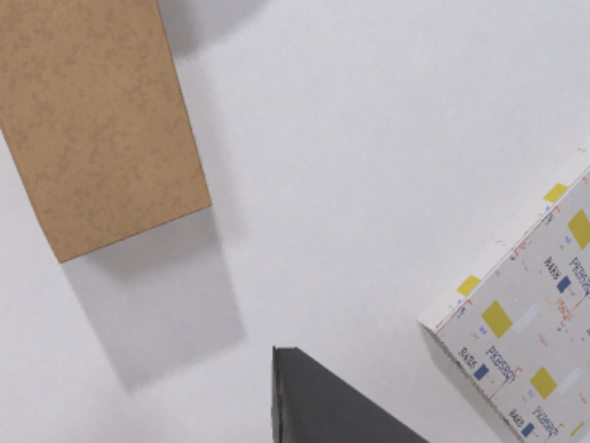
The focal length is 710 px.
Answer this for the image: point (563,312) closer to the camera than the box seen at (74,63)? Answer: no
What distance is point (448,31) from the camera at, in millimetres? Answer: The z-distance from the camera to point (448,31) is 282 millimetres.
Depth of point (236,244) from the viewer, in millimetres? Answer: From where the picture was taken, point (236,244) is about 266 millimetres away.
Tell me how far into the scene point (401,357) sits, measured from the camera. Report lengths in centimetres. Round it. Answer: The estimated depth of point (401,357) from the camera is 32 centimetres.
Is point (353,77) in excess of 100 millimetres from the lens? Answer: yes
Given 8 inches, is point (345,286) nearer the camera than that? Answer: no
